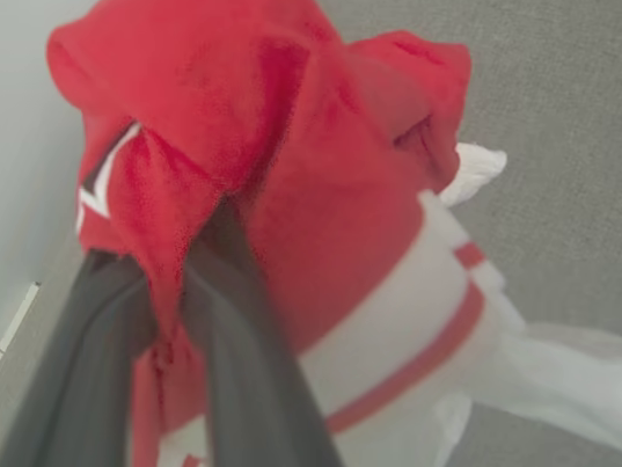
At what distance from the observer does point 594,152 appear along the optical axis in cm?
38.1

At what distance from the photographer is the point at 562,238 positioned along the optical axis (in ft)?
1.217

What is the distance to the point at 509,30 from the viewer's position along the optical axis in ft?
1.346

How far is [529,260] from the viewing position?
370 mm

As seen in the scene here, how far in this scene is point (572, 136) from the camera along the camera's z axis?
38.6 cm

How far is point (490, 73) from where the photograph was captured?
1.323 ft

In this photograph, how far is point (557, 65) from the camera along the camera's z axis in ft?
1.309

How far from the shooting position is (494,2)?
1.372ft
